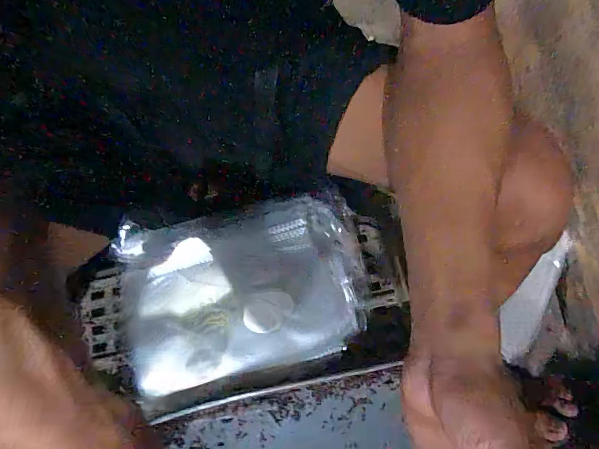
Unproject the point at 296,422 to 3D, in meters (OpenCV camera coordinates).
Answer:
(-0.004, 0.215, 0.431)

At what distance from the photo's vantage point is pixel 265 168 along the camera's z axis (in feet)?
1.453

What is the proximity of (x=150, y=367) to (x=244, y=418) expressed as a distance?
0.118 metres

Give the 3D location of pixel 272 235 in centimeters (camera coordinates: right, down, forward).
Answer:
(-3.0, 1.2, 43.9)

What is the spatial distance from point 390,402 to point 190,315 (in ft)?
0.765

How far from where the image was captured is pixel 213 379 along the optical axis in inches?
15.66

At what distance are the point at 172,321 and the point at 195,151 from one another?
0.179 metres

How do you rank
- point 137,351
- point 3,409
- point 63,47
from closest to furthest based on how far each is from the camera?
point 3,409 → point 63,47 → point 137,351

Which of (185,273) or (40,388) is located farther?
(185,273)

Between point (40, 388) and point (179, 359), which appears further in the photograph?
point (179, 359)

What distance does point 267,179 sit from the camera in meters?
0.443

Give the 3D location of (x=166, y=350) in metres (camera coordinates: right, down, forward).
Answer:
(-0.133, 0.126, 0.401)

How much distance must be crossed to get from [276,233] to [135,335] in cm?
17.4

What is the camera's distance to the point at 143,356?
15.56 inches

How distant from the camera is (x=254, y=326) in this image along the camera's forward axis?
416mm

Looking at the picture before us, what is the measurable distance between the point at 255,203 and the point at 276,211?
0.025 meters

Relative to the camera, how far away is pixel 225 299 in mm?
421

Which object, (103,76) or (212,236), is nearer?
(103,76)

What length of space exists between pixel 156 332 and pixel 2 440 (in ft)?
0.745

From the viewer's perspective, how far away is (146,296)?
0.416 m

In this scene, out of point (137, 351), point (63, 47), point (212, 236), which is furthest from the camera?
point (212, 236)

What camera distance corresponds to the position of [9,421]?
18.3 centimetres

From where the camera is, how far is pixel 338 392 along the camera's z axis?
0.434 m
